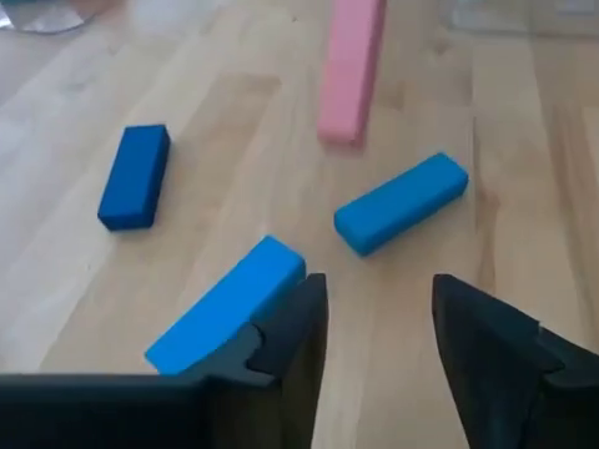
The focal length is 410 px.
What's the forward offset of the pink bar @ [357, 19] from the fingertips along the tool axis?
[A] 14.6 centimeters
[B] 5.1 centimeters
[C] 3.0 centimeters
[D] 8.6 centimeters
[B] 5.1 centimeters
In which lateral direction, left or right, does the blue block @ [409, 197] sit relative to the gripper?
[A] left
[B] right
[B] right
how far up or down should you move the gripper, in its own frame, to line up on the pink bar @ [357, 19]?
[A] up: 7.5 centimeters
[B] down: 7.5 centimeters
[A] up: 7.5 centimeters
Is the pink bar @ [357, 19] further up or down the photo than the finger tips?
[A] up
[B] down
[A] up
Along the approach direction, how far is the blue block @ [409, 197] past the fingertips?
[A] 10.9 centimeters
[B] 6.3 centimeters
[A] 10.9 centimeters
